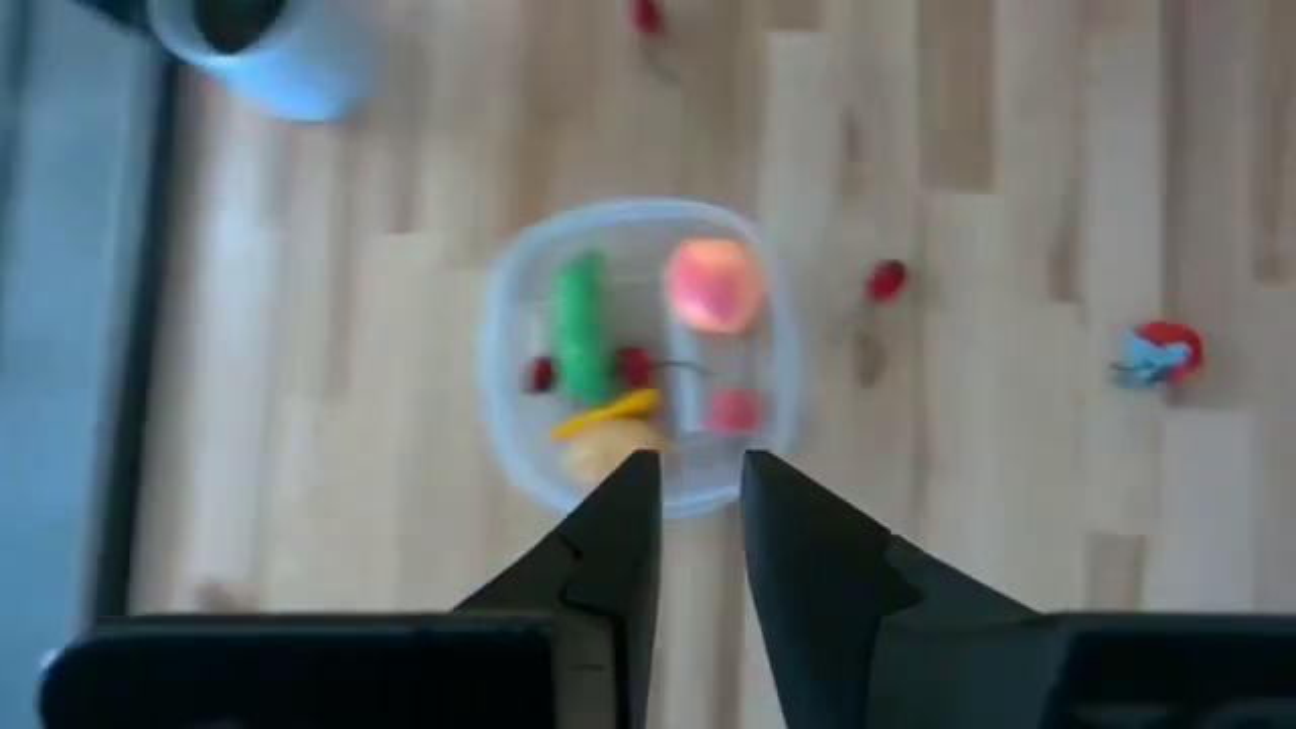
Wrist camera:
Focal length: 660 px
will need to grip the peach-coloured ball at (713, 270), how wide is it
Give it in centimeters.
5.2cm or so.
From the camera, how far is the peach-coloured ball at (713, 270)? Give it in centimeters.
Approximately 34.0cm.
